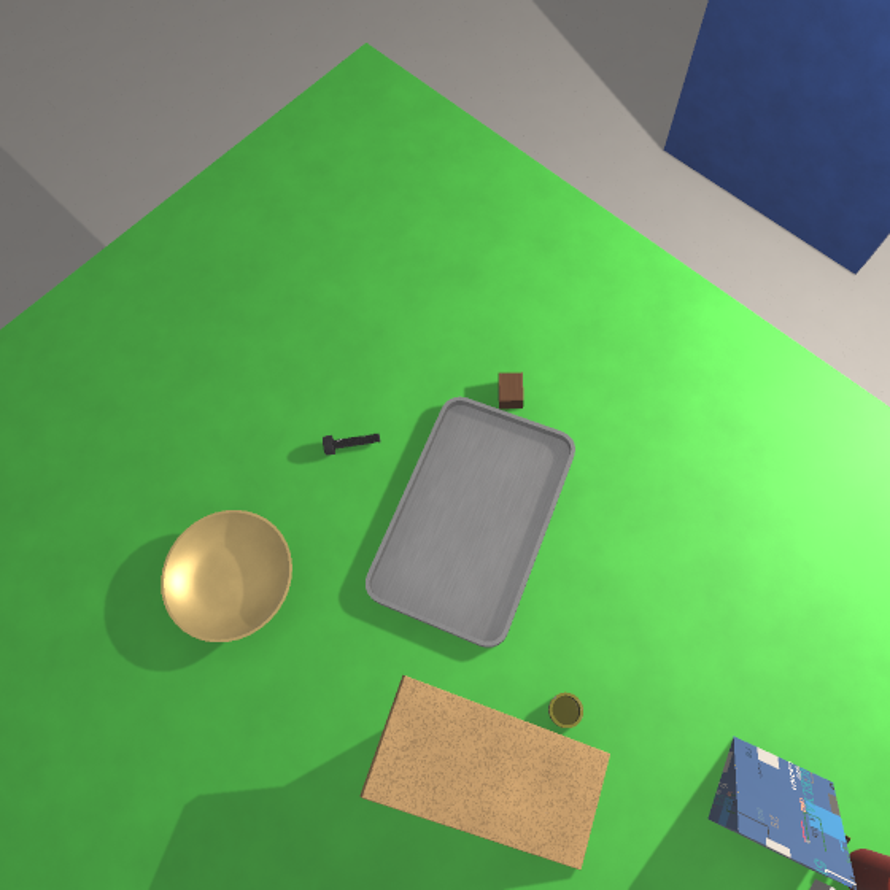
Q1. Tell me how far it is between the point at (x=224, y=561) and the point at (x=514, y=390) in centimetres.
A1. 37.9 centimetres

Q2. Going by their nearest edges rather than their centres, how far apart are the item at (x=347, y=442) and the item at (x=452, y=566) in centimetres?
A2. 5.1 centimetres

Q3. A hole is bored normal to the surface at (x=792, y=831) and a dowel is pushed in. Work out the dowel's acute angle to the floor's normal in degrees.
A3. 49°

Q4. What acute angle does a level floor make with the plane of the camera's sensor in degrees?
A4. 21°

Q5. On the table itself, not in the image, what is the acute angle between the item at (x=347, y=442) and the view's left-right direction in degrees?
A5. 8°

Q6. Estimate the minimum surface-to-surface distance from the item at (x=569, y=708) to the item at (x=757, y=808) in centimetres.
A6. 14.2 centimetres

